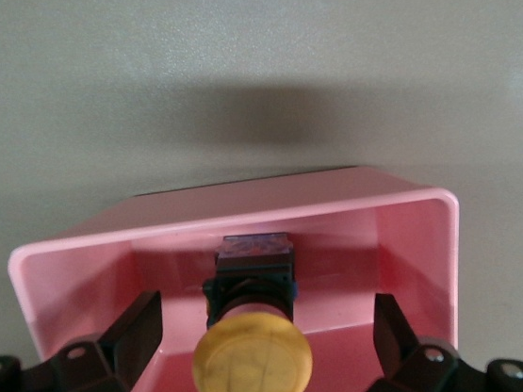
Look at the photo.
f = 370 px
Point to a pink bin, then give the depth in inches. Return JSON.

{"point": [227, 215], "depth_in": 4.5}

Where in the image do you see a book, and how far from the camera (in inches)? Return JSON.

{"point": null, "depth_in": null}

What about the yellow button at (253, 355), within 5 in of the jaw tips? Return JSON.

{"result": true}

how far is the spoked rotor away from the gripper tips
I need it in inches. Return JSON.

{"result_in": null}

